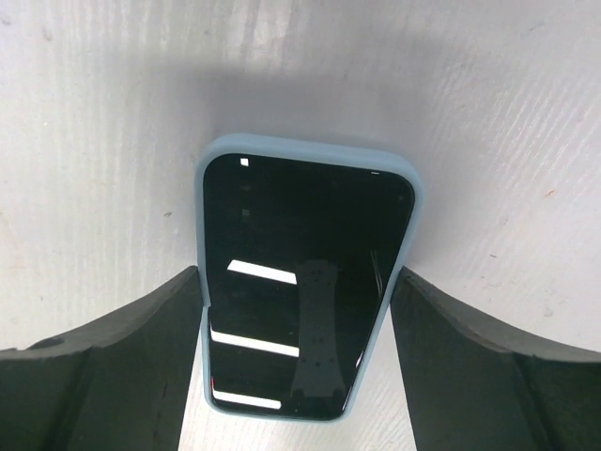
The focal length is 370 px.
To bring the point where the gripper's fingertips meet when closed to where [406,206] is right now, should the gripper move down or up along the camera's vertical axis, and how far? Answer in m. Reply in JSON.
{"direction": "up", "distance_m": 0.025}

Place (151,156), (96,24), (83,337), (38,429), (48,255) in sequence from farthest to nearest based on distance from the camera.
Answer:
(48,255) > (151,156) > (96,24) > (83,337) > (38,429)

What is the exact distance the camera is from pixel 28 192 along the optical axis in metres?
0.138

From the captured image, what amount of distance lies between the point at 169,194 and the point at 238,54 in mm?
56

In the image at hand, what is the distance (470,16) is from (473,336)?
0.281ft

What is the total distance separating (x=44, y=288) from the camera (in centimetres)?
16.4

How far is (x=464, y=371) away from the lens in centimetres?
7.8

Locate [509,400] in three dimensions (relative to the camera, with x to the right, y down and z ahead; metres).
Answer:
(0.035, 0.029, 0.061)

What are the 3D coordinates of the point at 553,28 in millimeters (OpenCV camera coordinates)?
(70, -56, 101)

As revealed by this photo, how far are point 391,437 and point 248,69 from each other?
0.684ft

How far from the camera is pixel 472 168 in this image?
0.405 feet

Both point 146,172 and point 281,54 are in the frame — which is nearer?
point 281,54

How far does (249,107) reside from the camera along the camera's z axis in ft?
0.383

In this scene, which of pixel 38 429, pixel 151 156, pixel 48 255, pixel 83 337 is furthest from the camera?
pixel 48 255

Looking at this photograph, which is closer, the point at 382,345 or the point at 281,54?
the point at 281,54

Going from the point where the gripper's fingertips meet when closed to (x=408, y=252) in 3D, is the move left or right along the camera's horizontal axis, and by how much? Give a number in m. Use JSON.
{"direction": "right", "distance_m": 0.040}

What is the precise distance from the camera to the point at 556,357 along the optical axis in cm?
5.8

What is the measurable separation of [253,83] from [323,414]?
0.158 meters

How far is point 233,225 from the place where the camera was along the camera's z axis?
0.124m

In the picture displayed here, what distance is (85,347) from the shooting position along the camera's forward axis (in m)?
0.070

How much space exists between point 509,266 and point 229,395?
0.137m

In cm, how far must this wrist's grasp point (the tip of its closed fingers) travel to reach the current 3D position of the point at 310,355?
3.9

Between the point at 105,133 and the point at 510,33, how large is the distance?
0.129 metres

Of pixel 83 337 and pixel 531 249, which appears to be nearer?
pixel 83 337

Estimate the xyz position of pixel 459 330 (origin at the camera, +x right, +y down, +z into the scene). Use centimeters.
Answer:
(3.6, 2.2, 8.2)

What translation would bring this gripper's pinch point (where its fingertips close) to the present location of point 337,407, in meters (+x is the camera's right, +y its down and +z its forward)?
(0.019, 0.070, 0.031)

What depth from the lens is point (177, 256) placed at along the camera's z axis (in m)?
0.150
